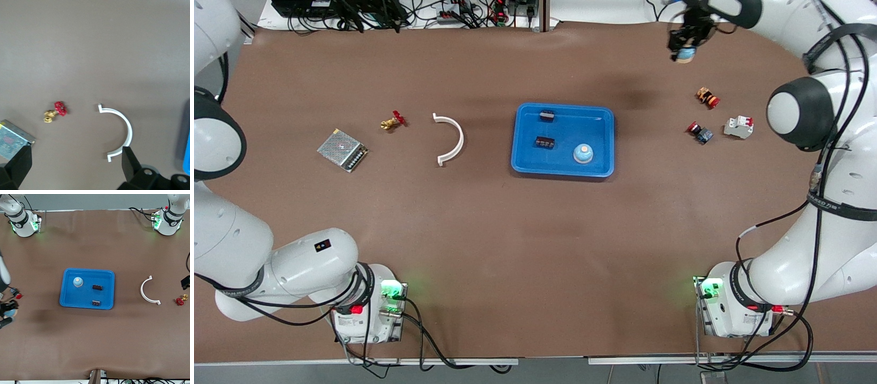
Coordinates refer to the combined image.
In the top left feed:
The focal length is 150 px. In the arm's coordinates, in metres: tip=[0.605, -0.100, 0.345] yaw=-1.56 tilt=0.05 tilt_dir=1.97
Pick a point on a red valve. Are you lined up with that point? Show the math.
Red valve: pixel (57, 111)
Going straight down, the gripper lands at: (88, 103)
Gap right in the picture ≈ -0.093 m
Gap up in the picture ≈ -0.015 m
Picture right, in the arm's axes = (cos(yaw), sin(yaw)) = (cos(-1.56), sin(-1.56)) = (0.011, -1.000)
Picture up, in the arm's axes = (-sin(yaw), cos(yaw)) = (1.000, 0.011)
Move = gap right · picture right + gap up · picture up = -0.093 · (0.011, -1.000) + (-0.015) · (1.000, 0.011) = (-0.016, 0.093) m
Goal = tip + move = (0.605, -0.100) + (-0.016, 0.093) = (0.589, -0.007) m
Distance to move = √((-0.016)² + 0.093²) = 0.094 m
Lined up (within 0.02 m)? 0.094 ≥ 0.02, so no
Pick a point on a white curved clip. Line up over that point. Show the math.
White curved clip: pixel (129, 132)
Going straight down, the gripper lands at: (88, 103)
Gap right in the picture ≈ 0.131 m
Gap up in the picture ≈ -0.091 m
Picture right, in the arm's axes = (cos(yaw), sin(yaw)) = (cos(-1.56), sin(-1.56)) = (0.011, -1.000)
Picture up, in the arm's axes = (-sin(yaw), cos(yaw)) = (1.000, 0.011)
Move = gap right · picture right + gap up · picture up = 0.131 · (0.011, -1.000) + (-0.091) · (1.000, 0.011) = (-0.090, -0.132) m
Goal = tip + move = (0.605, -0.100) + (-0.090, -0.132) = (0.515, -0.232) m
Distance to move = √((-0.090)² + (-0.132)²) = 0.160 m
Already lined up (within 0.02 m)? 0.160 ≥ 0.02, so no
